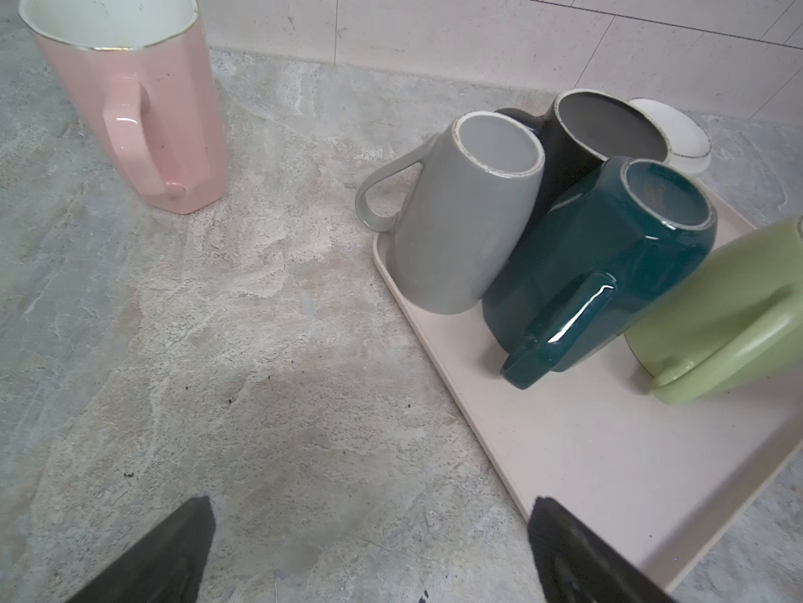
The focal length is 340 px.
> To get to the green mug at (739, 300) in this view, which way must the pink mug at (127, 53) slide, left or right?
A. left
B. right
B
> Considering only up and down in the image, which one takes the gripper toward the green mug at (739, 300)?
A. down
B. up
B
